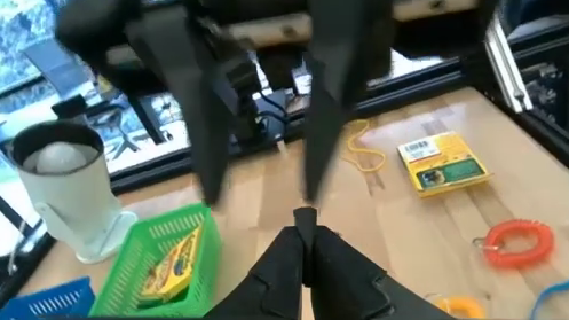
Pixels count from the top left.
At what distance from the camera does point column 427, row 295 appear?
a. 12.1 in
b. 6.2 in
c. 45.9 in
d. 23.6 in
a
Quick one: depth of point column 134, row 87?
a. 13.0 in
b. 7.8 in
b
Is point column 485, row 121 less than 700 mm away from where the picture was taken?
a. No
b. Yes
b
